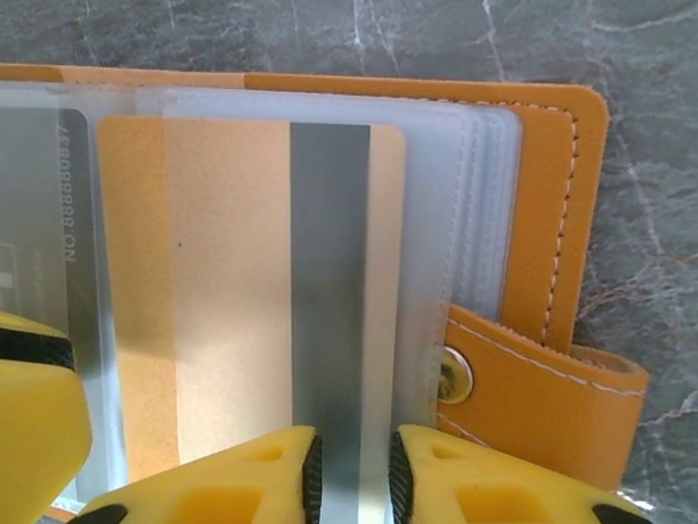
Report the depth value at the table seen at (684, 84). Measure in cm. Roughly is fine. 7
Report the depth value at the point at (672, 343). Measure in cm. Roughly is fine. 8
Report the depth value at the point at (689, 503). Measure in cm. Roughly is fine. 9
